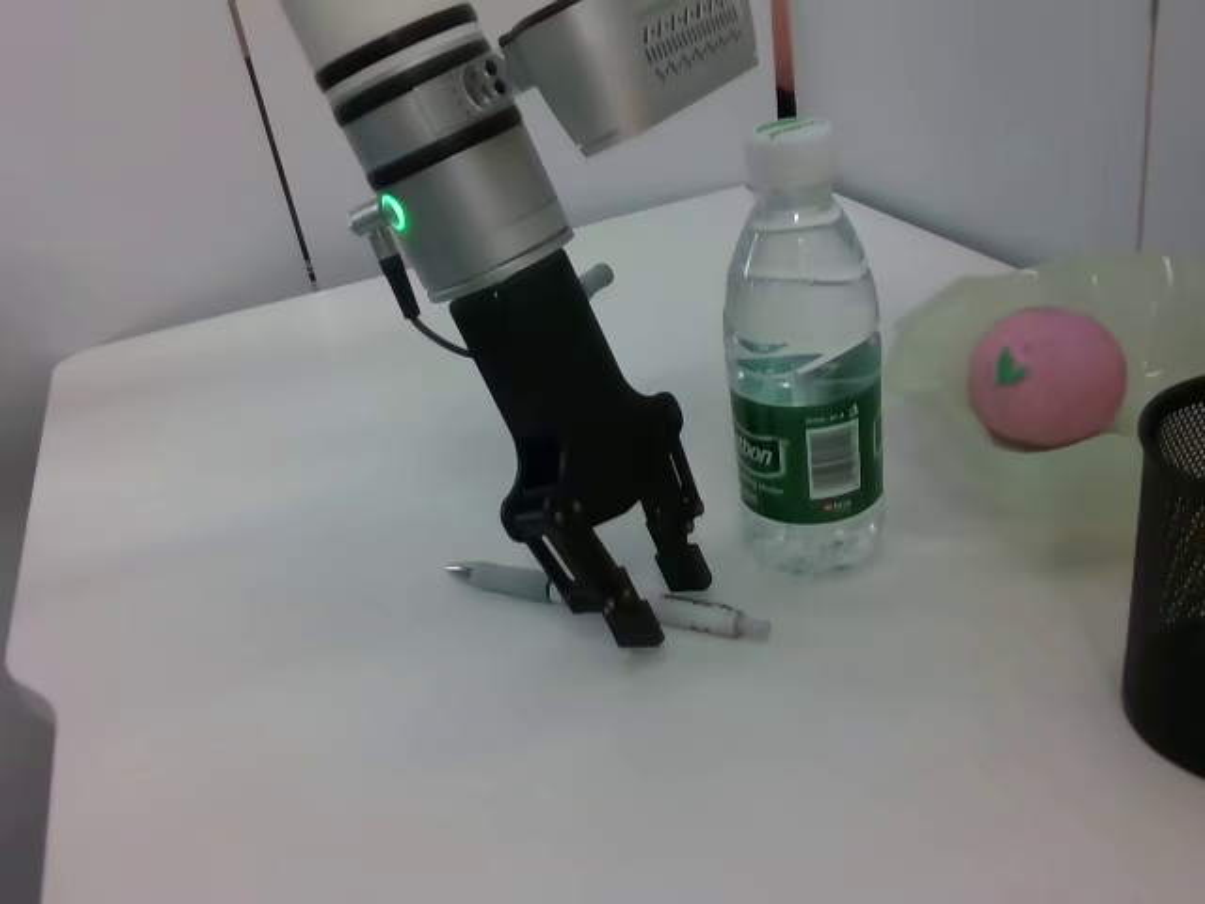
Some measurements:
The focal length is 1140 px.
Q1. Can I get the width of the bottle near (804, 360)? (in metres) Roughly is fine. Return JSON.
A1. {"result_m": 0.06}

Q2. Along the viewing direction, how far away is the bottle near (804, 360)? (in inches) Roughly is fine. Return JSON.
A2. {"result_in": 17}

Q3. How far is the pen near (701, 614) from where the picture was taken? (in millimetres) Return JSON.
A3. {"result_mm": 460}

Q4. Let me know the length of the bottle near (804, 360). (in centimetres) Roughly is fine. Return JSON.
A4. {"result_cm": 18}

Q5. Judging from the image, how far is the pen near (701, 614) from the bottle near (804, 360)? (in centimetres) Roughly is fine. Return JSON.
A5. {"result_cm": 11}

